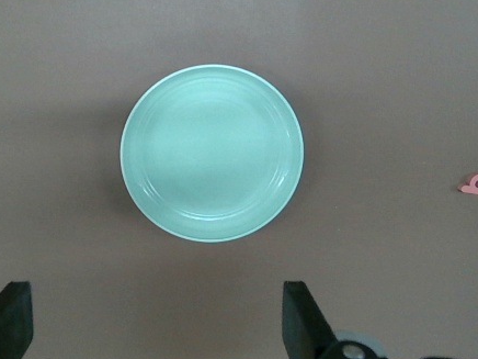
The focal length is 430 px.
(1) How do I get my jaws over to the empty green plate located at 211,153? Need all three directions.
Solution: 2 inches right, 0 inches up and 12 inches forward, relative to the hand.
